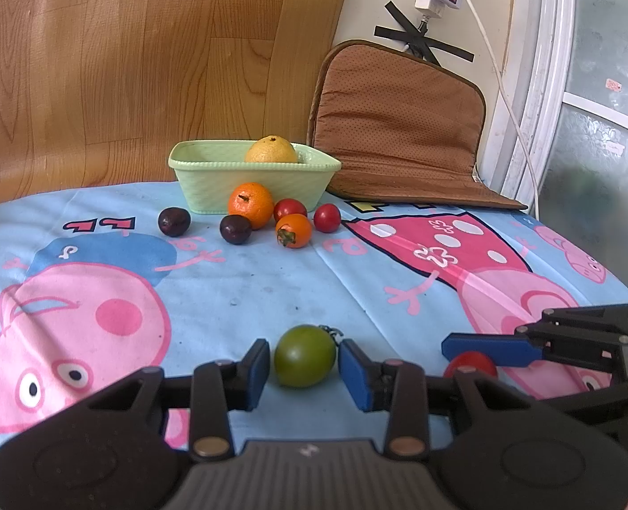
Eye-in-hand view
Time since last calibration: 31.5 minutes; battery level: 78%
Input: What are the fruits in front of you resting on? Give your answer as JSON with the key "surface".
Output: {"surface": "a blue cloth printed with pink cartoon pigs"}
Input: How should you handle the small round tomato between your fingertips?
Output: Gently, so it doesn't get squashed.
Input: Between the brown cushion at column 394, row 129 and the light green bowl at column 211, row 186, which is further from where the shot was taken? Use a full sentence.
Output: Out of the light green bowl at column 211, row 186 and the brown cushion at column 394, row 129, the one further from the camera is the brown cushion.
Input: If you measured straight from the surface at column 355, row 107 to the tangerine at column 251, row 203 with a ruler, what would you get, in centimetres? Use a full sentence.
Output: The real-world distance between the surface at column 355, row 107 and the tangerine at column 251, row 203 is approximately 29.9cm.
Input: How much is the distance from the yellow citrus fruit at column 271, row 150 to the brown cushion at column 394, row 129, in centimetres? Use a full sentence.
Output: The 3D distance between the yellow citrus fruit at column 271, row 150 and the brown cushion at column 394, row 129 comes to 24.8cm.
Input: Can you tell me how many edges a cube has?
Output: 12 edges
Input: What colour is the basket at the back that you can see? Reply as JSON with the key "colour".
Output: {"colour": "light green"}
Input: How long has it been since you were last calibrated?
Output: 31.5 minutes
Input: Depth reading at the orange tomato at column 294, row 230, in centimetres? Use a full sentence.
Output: The distance between the lens and the orange tomato at column 294, row 230 is 25.4cm.
